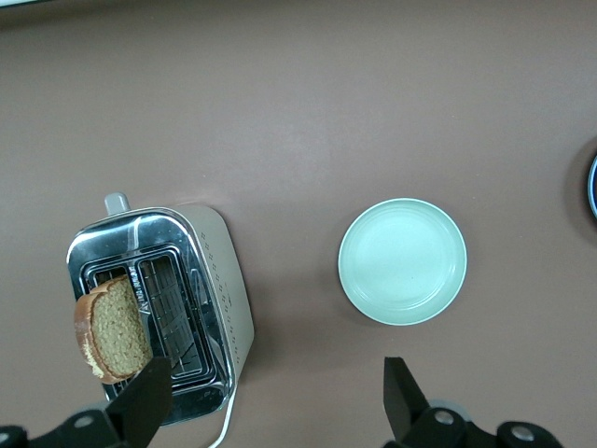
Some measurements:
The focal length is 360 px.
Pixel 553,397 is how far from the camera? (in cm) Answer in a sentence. Its depth is about 59.5 cm.
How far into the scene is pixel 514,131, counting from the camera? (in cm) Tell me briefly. Looks like 55.9 cm.
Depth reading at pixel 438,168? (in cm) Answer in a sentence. The camera is 56.5 cm from pixel 438,168.
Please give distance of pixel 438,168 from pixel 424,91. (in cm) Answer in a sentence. I get 12.0 cm.
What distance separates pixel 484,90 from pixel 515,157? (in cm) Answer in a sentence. The distance is about 11.5 cm.
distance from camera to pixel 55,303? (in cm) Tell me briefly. 58.9 cm, roughly.
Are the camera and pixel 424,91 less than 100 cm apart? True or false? true
